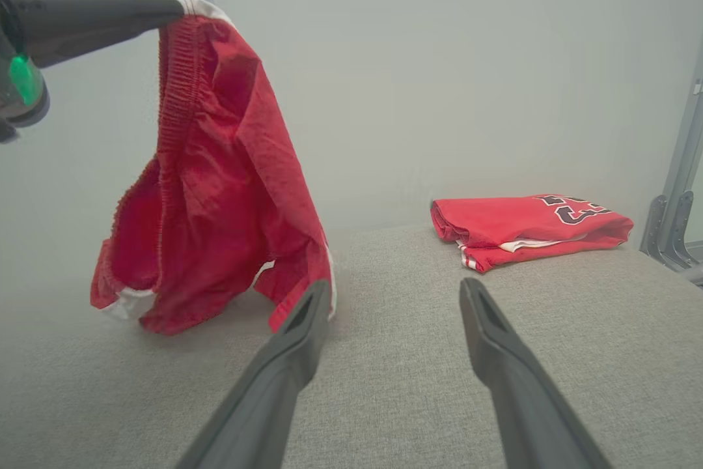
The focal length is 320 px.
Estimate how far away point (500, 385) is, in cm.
7.4
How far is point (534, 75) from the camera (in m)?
0.656
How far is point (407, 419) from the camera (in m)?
0.211
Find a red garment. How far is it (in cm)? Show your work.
Position in the image: (505, 230)
Edge pixels: (439, 237), (632, 227)
Size in pixels = √((632 - 439)² + (237 - 227)²) = 193 px
Actual size ≈ 22.9 cm
Depth = focal length × actual size / size in pixels = 320 × 22.9 / 193 = 38.0 cm
